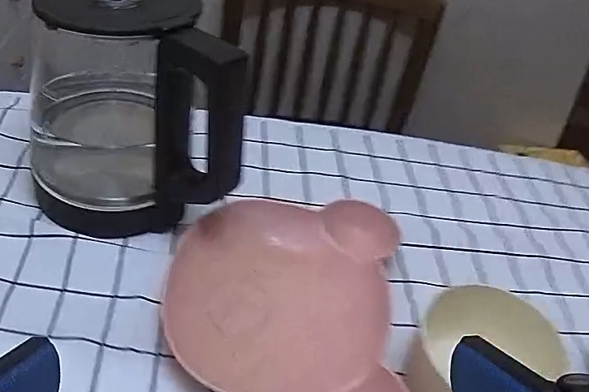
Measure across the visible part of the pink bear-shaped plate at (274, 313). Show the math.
Actual size ≈ 15.4 cm
Edge pixels: (163, 328), (389, 328)
Size in pixels = 389 − 163 = 226 px
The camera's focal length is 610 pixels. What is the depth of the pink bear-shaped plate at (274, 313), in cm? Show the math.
Distance = focal length × actual size / size in pixels = 610 × 15.4 / 226 = 41.6 cm
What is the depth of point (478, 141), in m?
1.428
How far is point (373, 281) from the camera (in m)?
0.451
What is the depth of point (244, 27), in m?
1.207
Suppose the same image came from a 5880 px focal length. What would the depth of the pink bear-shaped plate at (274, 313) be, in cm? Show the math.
Distance = focal length × actual size / size in pixels = 5880 × 15.4 / 226 = 400.7 cm
